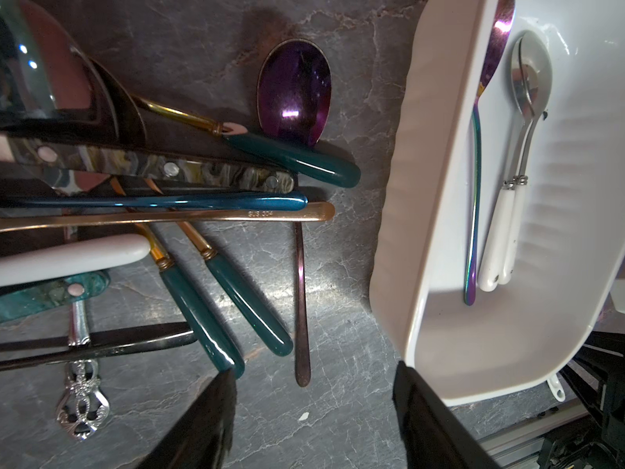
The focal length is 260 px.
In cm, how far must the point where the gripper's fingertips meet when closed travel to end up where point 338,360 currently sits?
12.3

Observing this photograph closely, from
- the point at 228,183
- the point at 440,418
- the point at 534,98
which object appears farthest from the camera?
the point at 534,98

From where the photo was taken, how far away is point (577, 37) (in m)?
0.175

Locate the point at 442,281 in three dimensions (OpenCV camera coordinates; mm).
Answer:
(108, 36, 217)

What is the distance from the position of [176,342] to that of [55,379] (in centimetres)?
6.5

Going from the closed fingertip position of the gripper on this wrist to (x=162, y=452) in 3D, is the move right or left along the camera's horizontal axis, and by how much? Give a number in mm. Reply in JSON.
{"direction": "left", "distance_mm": 37}

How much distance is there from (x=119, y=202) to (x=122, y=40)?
0.069m

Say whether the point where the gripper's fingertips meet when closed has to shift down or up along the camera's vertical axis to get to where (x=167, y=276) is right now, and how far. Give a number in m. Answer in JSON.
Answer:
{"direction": "up", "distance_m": 0.029}

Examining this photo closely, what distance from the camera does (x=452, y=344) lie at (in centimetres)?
20.7

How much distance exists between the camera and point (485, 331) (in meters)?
0.220

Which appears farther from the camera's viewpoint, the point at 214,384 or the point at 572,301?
the point at 572,301

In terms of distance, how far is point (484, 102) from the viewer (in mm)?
182

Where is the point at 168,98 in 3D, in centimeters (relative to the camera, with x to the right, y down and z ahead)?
(-7.1, -6.3, 13.1)

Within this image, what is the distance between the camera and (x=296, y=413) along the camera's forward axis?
21.1 centimetres

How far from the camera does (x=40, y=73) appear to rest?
0.296ft

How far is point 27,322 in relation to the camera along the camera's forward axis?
0.457ft

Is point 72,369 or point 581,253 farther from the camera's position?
point 581,253

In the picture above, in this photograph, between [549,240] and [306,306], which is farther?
[549,240]

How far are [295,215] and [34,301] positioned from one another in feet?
0.423

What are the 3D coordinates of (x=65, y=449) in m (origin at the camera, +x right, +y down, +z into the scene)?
(-0.150, 0.122, 0.163)

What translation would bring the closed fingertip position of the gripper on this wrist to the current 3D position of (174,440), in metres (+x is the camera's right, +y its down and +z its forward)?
(-0.036, -0.003, -0.030)

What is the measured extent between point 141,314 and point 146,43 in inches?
5.23

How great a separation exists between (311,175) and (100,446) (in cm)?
20.7

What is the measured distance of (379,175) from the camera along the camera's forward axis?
176mm

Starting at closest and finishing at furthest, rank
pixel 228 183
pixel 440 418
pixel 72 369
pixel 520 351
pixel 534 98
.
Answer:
pixel 440 418
pixel 228 183
pixel 72 369
pixel 534 98
pixel 520 351

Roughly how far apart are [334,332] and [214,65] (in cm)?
17.7

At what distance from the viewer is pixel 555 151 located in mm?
200
